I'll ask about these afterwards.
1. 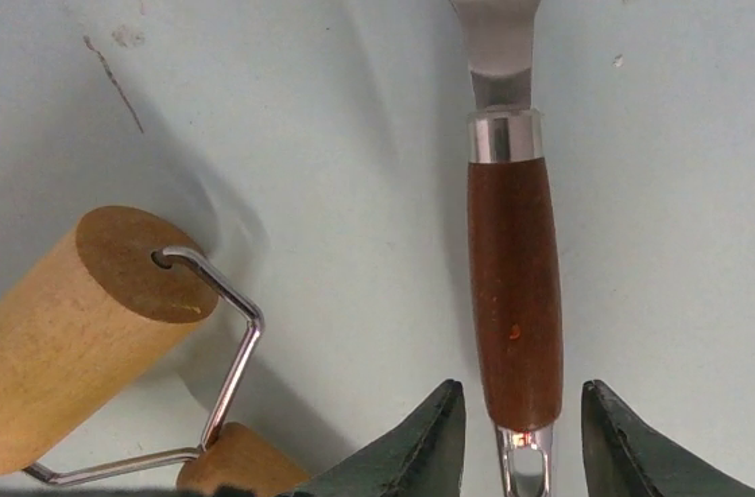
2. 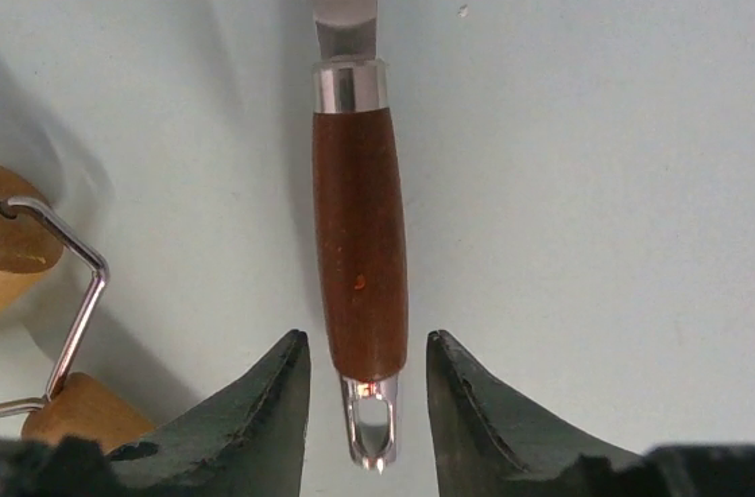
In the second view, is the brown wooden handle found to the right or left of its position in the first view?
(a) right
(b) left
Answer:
(b) left
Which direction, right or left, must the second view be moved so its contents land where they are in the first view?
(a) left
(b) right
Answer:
(b) right
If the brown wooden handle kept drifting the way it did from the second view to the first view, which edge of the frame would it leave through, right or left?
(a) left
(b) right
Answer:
(b) right
